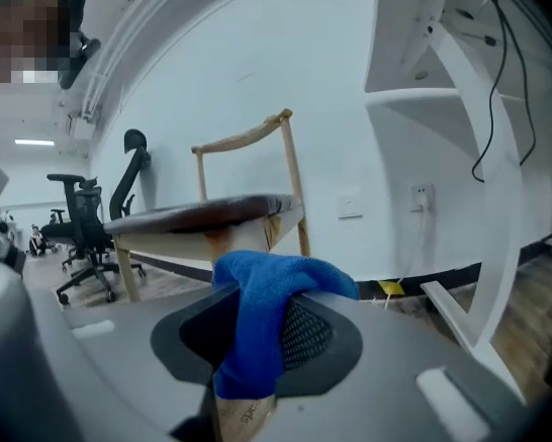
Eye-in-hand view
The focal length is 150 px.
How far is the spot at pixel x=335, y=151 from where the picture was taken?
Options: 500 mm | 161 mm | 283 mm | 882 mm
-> 500 mm
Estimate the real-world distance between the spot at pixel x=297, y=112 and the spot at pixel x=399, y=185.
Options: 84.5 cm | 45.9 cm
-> 45.9 cm
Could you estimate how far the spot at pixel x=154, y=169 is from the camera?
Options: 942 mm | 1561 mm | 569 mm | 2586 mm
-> 942 mm
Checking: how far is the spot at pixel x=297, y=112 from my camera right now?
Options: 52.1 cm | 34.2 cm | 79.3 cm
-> 52.1 cm
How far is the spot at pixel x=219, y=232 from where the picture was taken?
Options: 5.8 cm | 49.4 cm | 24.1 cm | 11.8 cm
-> 11.8 cm
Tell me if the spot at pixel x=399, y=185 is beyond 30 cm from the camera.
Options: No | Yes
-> Yes
